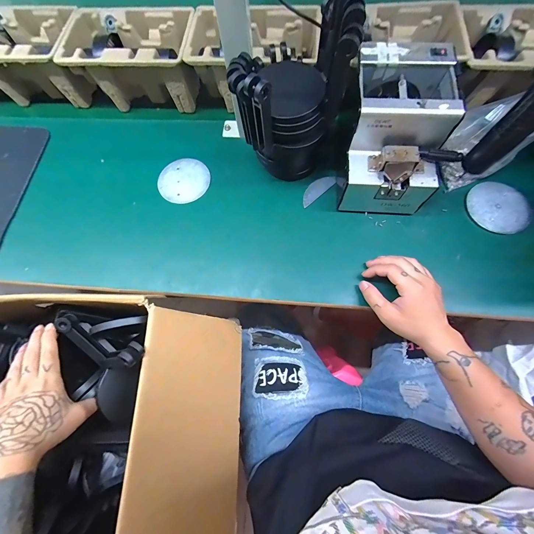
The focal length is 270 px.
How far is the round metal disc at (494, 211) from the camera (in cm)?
43.5
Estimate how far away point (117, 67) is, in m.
0.464
